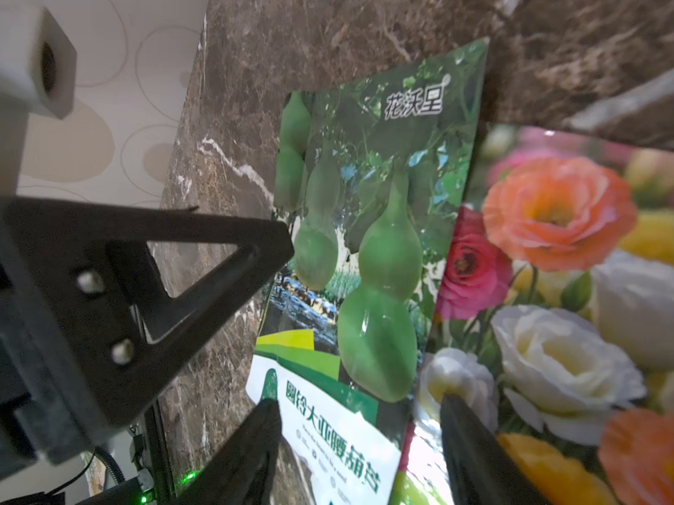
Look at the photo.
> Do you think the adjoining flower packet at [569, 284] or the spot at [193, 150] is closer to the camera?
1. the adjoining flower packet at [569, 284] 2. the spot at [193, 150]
1.
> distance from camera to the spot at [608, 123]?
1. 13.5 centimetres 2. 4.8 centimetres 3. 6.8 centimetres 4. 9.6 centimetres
3.
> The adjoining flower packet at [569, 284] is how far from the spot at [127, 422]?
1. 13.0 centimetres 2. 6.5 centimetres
1.
